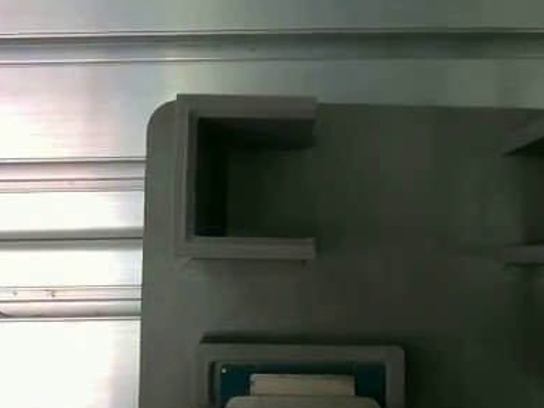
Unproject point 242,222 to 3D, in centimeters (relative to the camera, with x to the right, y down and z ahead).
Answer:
(-0.9, 0.6, 16.8)

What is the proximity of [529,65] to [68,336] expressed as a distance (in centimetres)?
16.8

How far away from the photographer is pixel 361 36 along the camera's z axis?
17.9cm

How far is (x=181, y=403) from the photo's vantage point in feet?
0.528

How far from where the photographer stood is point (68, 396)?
0.553ft

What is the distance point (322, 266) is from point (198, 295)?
38 mm

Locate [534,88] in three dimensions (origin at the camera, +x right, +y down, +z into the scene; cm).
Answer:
(8.3, -3.7, 17.8)

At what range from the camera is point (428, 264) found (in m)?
0.167

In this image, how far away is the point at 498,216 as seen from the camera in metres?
0.168

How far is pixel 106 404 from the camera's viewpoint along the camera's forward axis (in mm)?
168

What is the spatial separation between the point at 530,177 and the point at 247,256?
95mm

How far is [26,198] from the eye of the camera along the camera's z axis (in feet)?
0.569

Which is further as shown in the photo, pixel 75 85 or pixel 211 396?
pixel 75 85

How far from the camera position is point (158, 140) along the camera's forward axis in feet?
0.557

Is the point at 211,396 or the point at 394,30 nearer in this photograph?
the point at 211,396

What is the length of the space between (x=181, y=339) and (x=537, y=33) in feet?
0.485

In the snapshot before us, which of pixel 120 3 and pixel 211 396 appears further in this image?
pixel 120 3

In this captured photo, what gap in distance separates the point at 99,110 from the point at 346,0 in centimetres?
8.6

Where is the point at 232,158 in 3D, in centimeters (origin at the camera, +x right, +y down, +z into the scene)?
(-1.2, -1.4, 16.9)

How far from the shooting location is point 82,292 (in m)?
0.172

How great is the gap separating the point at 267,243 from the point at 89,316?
7.4 centimetres
